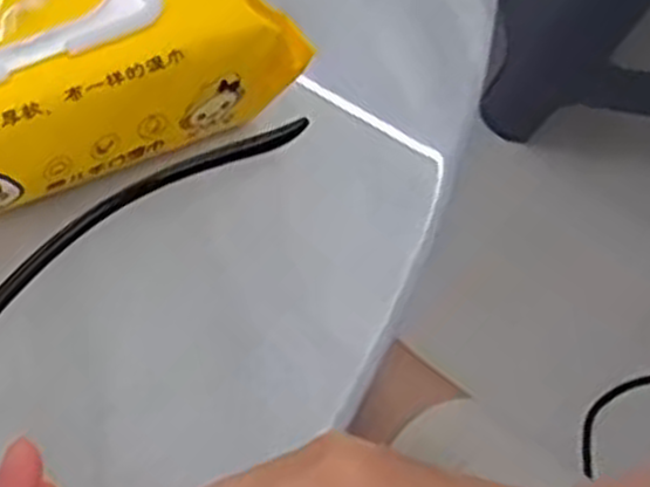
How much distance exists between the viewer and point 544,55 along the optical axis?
4.431 feet

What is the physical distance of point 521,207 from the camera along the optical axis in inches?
60.88

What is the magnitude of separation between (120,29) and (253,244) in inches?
3.72

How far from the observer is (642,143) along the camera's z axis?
147.2 cm

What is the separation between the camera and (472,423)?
24.55 inches

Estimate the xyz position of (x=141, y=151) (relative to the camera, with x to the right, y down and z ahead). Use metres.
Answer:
(-0.066, -0.033, 0.330)

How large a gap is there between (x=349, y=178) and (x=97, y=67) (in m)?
0.115

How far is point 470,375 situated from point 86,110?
146.5cm

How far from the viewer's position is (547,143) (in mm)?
1468

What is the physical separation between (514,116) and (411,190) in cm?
109.3

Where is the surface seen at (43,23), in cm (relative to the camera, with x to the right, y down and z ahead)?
(-9.2, -7.3, 29.2)

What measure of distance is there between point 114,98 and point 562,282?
1373 mm

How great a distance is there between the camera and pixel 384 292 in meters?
0.359

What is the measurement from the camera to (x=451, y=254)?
1617 mm

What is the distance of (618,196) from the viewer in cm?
156.2

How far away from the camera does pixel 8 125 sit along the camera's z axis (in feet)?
0.930

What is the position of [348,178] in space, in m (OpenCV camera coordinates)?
(0.007, -0.026, 0.369)
